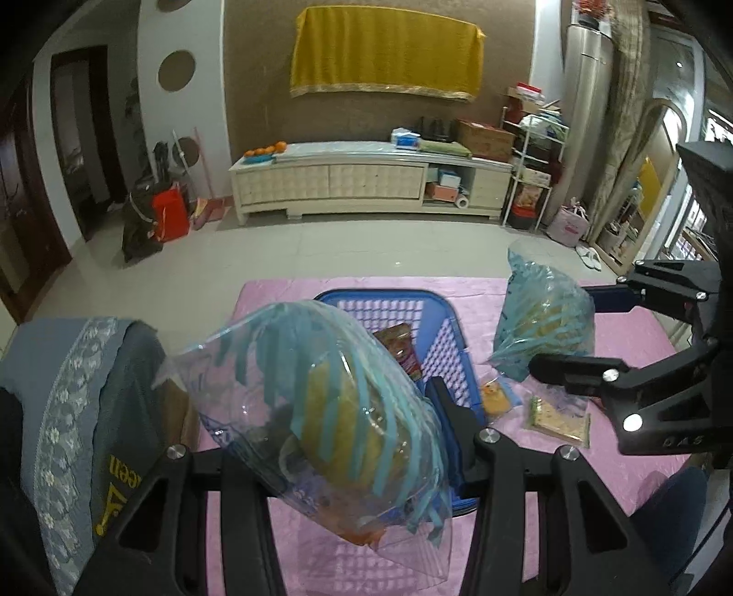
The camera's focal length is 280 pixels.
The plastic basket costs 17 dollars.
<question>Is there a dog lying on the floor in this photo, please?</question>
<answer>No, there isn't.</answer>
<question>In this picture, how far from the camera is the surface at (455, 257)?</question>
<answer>136 centimeters</answer>
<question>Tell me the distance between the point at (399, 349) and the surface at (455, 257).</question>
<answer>111 centimeters</answer>
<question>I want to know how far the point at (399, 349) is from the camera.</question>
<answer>37 centimeters</answer>
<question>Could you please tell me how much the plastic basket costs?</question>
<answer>The plastic basket costs 17 dollars.</answer>
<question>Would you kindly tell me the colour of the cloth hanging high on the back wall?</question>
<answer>Yellow</answer>
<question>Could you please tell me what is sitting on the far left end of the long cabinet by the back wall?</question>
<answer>Orange fruits</answer>
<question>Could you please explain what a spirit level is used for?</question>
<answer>A spirit level is used to check whether a surface is perfectly horizontal or vertical.</answer>
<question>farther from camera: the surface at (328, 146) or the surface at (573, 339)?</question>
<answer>The surface at (328, 146)</answer>
